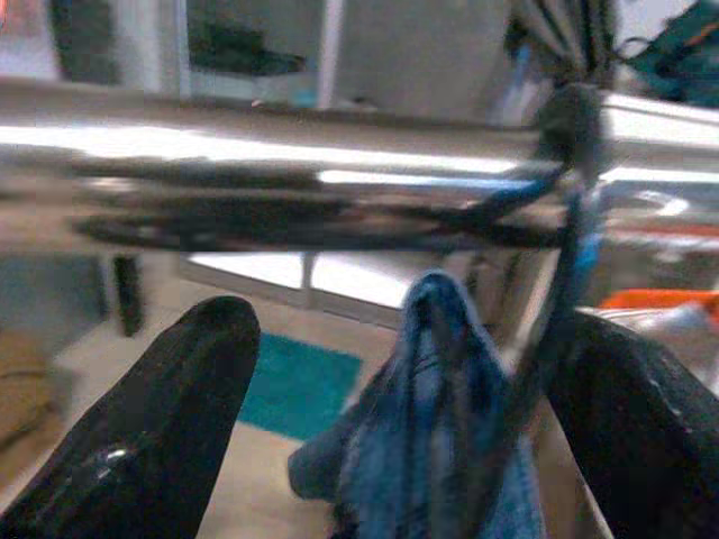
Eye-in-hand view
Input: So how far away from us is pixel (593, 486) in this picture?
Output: It's roughly 0.08 meters from the lens.
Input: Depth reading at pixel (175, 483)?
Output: Somewhere near 0.06 meters.
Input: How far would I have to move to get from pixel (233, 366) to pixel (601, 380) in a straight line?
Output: Approximately 0.07 meters.
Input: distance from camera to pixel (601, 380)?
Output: It's roughly 0.08 meters from the lens.
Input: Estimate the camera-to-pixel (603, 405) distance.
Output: About 0.08 meters.
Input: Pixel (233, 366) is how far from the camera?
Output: Somewhere near 0.08 meters.
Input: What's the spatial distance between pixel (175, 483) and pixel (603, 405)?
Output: approx 0.07 meters
